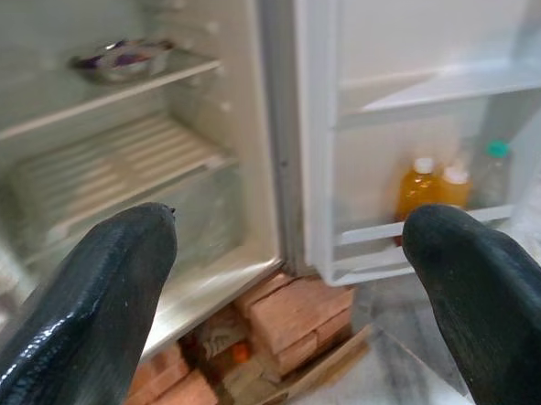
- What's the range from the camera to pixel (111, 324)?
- 64 mm
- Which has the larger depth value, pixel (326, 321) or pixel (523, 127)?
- Pixel (326, 321)
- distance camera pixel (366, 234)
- 633 mm
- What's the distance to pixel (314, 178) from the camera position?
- 567 mm
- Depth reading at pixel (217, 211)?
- 745 mm
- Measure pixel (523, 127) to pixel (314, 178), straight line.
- 347 mm
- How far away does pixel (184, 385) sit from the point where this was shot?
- 772 mm
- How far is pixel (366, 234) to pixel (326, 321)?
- 258 mm
